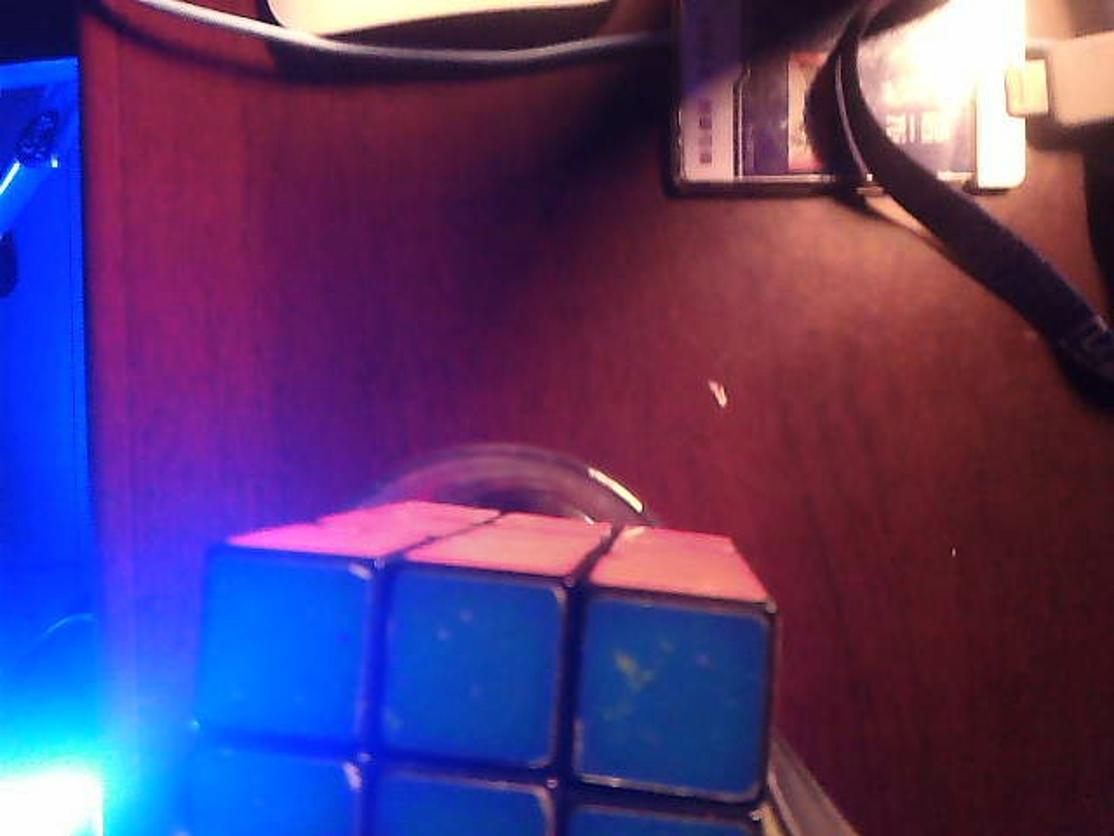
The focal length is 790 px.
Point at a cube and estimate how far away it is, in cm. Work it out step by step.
Location: (679, 617)
Edges: (582, 655), (769, 671)
Apparent size = sqrt((769 - 582)^2 + (671 - 655)^2) = 188 px
Actual size ≈ 1.7 cm
Distance from the camera = focal length * actual size / apparent size = 790 * 1.7 / 188 = 7.1 cm
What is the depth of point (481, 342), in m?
0.240
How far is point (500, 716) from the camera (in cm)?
7.6
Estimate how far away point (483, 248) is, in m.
0.242
